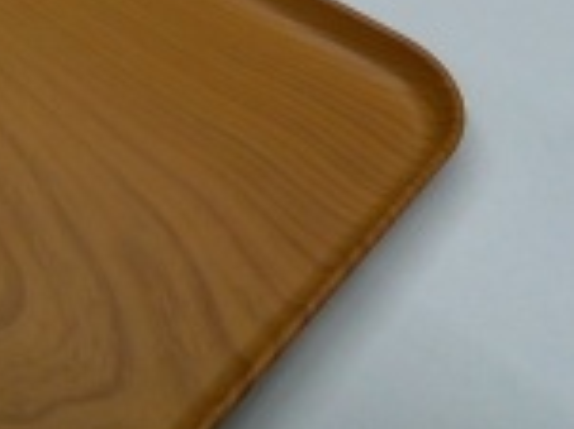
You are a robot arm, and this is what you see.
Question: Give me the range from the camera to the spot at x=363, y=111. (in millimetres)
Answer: 247 mm

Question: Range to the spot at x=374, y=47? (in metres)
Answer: 0.260 m

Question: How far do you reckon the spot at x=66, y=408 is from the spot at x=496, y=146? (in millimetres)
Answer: 146 mm

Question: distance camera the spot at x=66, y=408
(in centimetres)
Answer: 17.7 cm

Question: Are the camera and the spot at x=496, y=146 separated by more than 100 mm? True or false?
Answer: true

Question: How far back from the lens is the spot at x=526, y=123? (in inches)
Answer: 10.2 in

